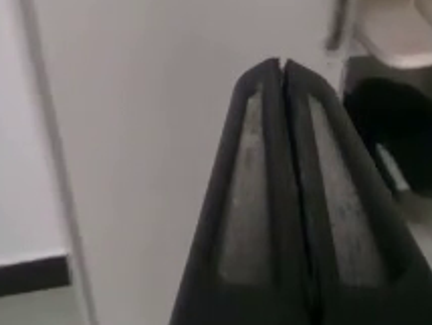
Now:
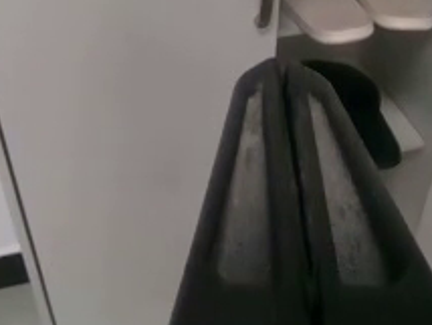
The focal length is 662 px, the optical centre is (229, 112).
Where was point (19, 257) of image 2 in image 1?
[63, 259]
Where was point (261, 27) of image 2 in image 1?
[329, 49]
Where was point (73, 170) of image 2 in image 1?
[127, 187]
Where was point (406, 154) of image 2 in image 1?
out of view
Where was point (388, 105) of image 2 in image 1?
out of view
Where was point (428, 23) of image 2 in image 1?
out of view
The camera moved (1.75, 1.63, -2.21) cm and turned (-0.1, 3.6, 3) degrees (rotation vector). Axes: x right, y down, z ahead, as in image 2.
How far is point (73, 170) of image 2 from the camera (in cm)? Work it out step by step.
Same point in image 1: (127, 187)
Lens distortion: small
With the camera's turn undone = (127, 187) rotated by (0.1, -3.6, -3) degrees = (88, 193)
Shift in y = 193 - 170 = 23 px
Pixels from centre = 193 - 112 = 81 px
Depth = (focal length × move down - pixels from centre × move ahead) / shift = (662 × 1.63 - 81 × (-2.21)) / 23 = (1079.06 - (-179.01)) / 23 = 1258.07 / 23 = 54.7 cm
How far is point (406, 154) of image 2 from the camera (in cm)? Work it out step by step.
Same point in image 1: out of view, so can't triangulate
Depth ≈ 80.9 cm
